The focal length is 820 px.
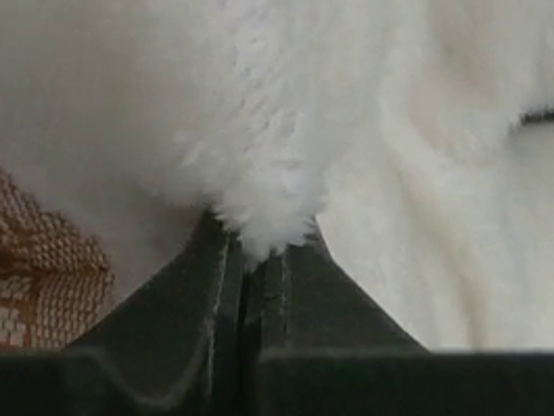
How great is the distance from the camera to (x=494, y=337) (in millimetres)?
209

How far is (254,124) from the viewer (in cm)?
11.9

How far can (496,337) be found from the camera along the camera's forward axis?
0.685ft

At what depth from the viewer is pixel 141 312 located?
9.2 centimetres

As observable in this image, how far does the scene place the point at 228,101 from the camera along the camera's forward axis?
0.382 ft

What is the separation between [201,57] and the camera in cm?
11.4

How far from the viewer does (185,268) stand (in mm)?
105

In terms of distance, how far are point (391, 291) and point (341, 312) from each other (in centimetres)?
8.3

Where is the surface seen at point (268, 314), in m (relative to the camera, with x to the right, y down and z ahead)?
(-0.001, 0.011, 0.090)

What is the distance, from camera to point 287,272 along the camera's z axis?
10.3 centimetres

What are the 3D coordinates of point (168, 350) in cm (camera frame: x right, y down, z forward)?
(-1.0, 1.3, 8.0)

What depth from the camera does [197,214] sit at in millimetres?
124

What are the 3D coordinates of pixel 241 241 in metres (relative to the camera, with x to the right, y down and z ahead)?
(-0.005, 0.004, 0.115)
